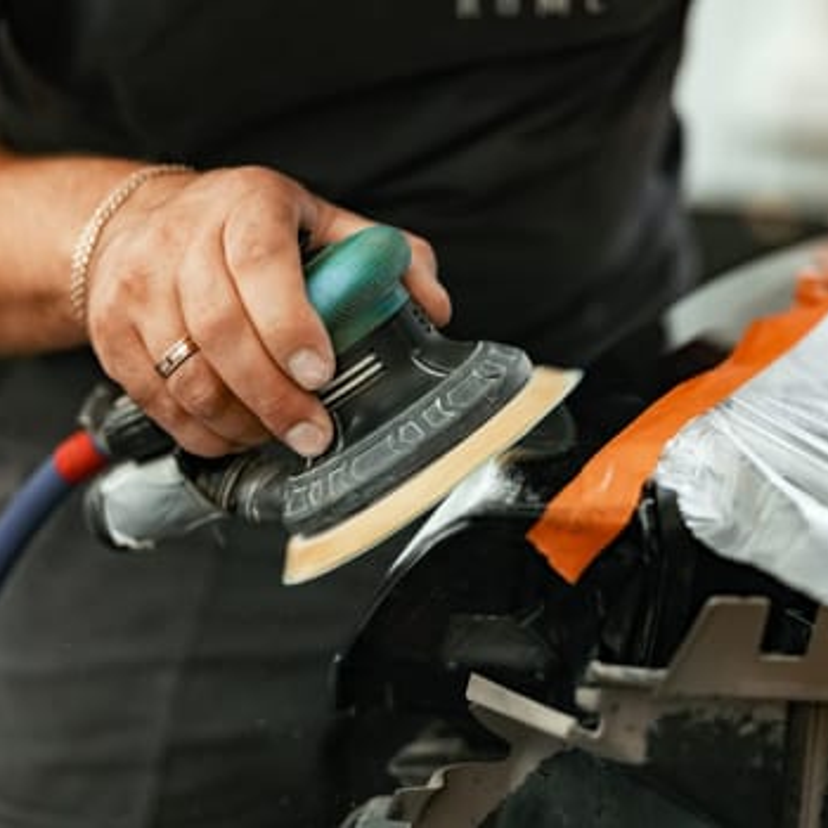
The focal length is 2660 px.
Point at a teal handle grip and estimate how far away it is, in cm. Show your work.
Position in the image: (358, 282)
Edges: (332, 346), (391, 228)
Apparent size = sqrt((391 - 332)**2 + (346 - 228)**2) = 132 px
Physical size ~ 5.6 cm
Depth = focal length * physical size / apparent size = 2660 * 5.6 / 132 = 112.8 cm
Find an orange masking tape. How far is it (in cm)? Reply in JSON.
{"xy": [751, 353], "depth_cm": 129.8}
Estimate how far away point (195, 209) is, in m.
1.17
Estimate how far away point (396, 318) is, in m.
1.14
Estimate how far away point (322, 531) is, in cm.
114.0
